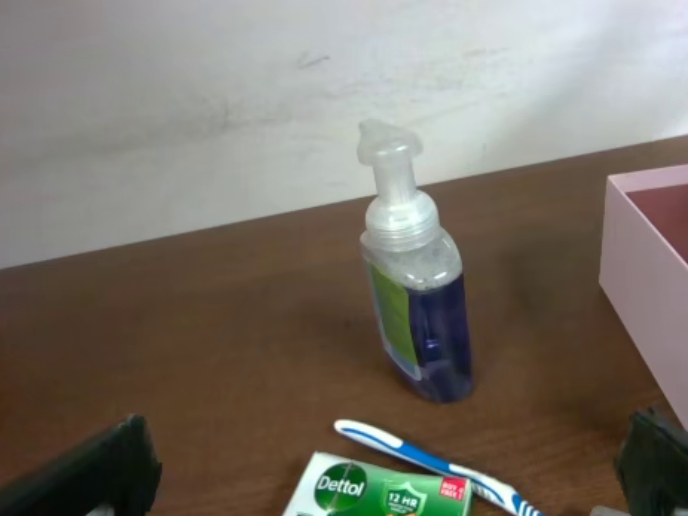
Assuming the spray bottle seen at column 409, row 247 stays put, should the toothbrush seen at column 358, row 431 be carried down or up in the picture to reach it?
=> Up.
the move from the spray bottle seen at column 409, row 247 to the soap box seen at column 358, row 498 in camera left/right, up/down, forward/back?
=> Left by 25mm / down by 123mm / back by 22mm.
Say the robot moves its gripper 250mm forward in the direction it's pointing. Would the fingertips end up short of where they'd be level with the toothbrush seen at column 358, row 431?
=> Nope.
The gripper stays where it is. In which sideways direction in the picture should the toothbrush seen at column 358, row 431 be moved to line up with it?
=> Right.
